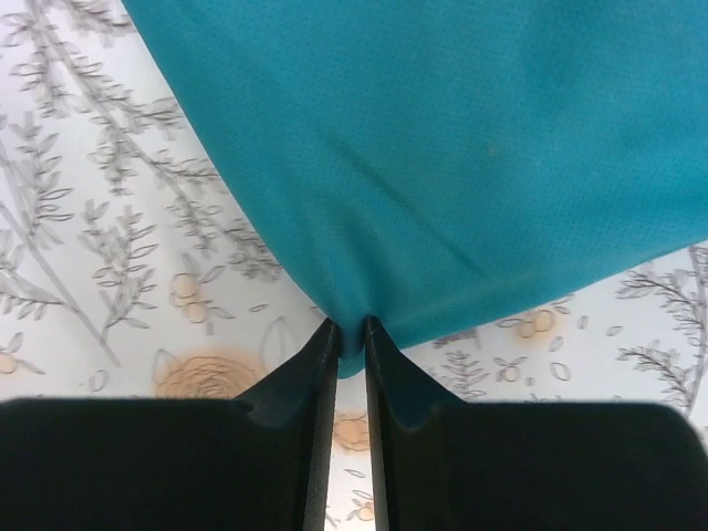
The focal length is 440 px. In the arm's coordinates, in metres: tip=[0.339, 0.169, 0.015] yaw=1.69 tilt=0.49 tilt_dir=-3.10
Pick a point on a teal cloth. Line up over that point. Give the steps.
Teal cloth: at (446, 163)
Going straight down, the gripper lands at: (350, 325)
Error right in the picture ≈ 0.029 m
Error up in the picture ≈ 0.055 m
Picture right, in the arm's axes = (cos(yaw), sin(yaw)) = (cos(1.69), sin(1.69)) = (-0.119, 0.993)
Picture up, in the arm's axes = (-sin(yaw), cos(yaw)) = (-0.993, -0.119)
Move = error right × picture right + error up × picture up = 0.029 × (-0.119, 0.993) + 0.055 × (-0.993, -0.119) = (-0.058, 0.022) m
New position = tip + move = (0.339, 0.169) + (-0.058, 0.022) = (0.281, 0.191) m
Distance to move = √((-0.058)² + 0.022²) = 0.062 m
Lined up already (within 0.02 m)? 0.062 ≥ 0.02, so no
